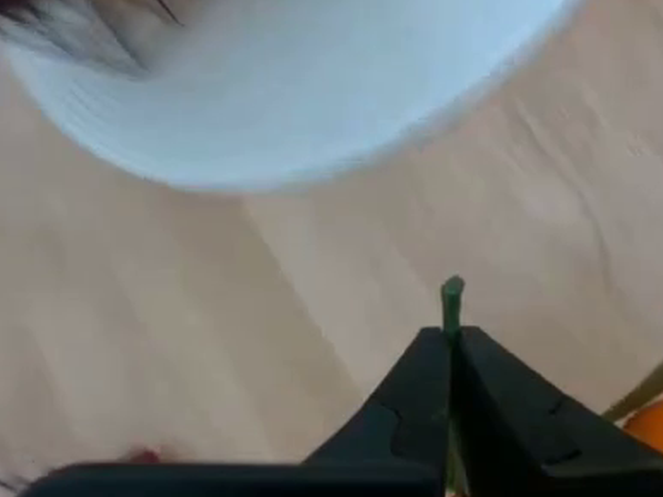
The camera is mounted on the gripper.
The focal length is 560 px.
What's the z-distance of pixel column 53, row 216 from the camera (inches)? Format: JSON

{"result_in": 11.8}

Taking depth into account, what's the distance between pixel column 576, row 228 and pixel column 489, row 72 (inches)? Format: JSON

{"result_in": 2.7}

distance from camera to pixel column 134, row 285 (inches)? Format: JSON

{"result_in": 10.8}

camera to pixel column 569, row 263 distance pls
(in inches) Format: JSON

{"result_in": 7.5}

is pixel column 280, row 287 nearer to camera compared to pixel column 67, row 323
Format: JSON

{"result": true}

